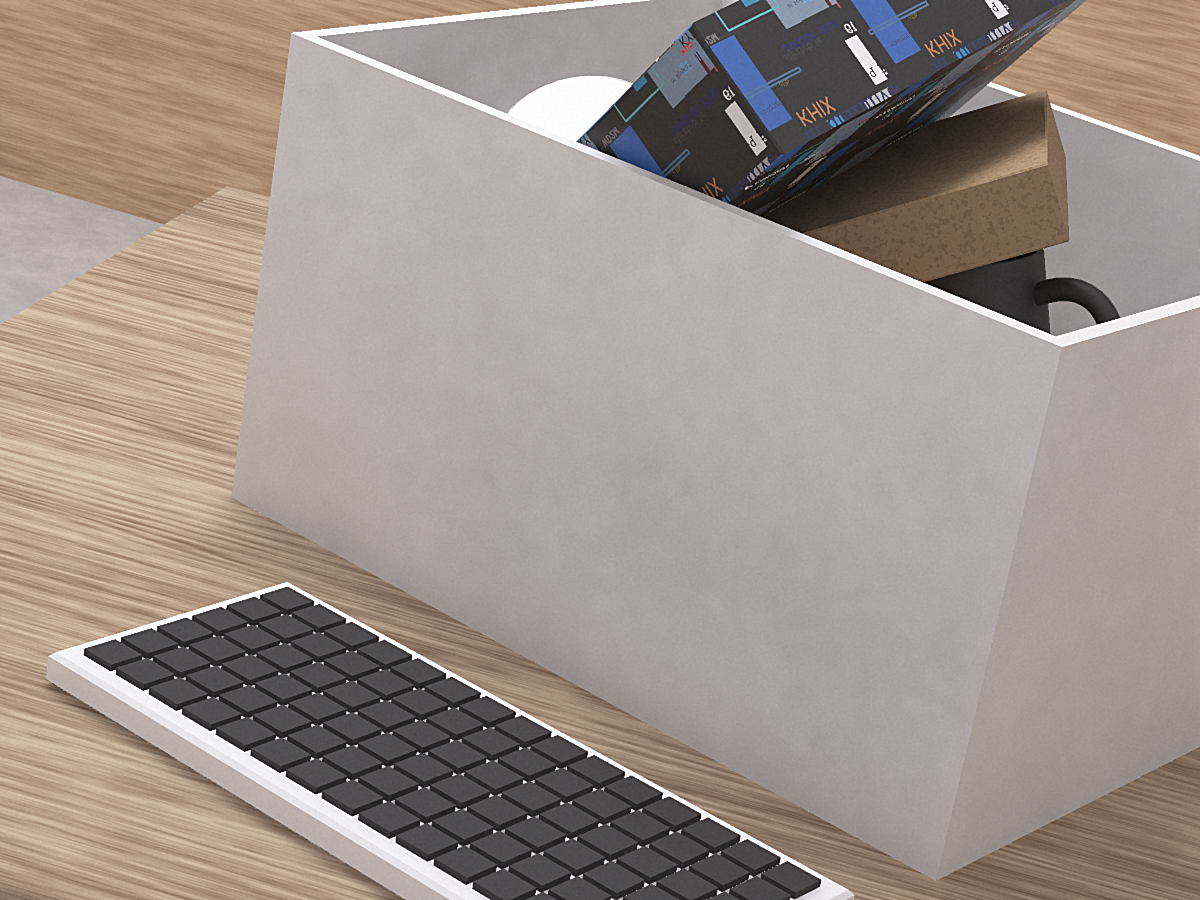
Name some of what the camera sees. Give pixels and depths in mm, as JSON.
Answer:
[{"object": "keyboard", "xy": [409, 763], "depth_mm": 1125}]

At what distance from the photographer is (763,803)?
46.40 inches

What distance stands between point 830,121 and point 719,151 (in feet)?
0.145

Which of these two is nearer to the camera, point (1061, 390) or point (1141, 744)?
point (1061, 390)

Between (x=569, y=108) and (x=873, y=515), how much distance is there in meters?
0.296

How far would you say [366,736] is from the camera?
44.92 inches

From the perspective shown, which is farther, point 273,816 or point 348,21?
point 348,21

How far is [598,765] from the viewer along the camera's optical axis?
1.148 meters

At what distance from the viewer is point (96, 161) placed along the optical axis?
14.778 feet

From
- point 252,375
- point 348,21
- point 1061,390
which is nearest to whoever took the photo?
point 1061,390

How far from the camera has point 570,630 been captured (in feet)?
4.084

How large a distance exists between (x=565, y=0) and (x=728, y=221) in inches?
119.81

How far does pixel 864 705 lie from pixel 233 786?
24.3 centimetres

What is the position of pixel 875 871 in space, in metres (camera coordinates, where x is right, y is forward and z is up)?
(0.105, 1.142, -0.161)

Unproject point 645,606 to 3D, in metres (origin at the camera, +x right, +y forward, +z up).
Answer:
(0.019, 1.215, -0.064)

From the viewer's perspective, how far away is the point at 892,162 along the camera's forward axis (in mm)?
1287

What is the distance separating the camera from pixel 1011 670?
1127 millimetres

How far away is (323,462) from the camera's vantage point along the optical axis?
1325 millimetres
